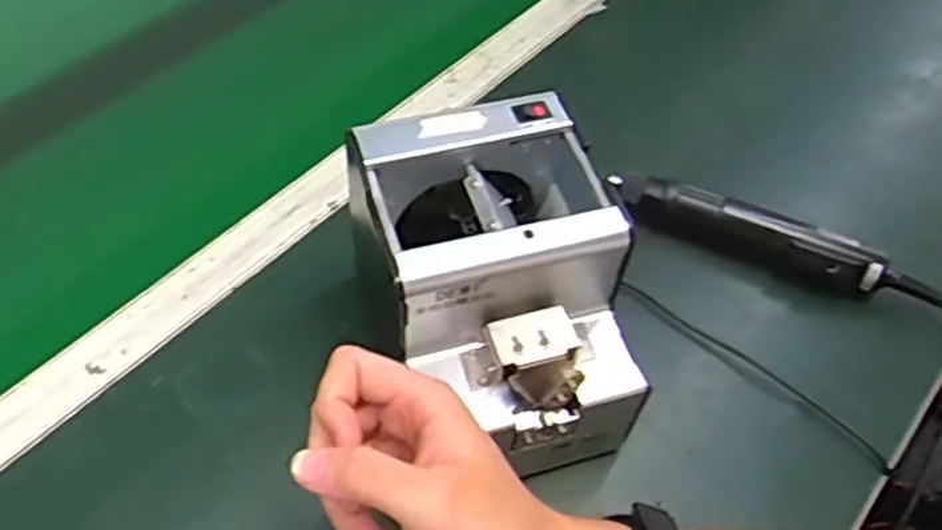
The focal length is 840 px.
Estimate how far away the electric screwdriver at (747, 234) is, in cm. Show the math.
Opposite edges: (608, 182), (885, 277)
Real size parallel to the image plane ≈ 20.9 cm
Size in pixels = √((885 − 608)² + (277 − 182)²) = 293 px
Distance = focal length × real size / size in pixels = 840 × 20.9 / 293 = 59.9 cm
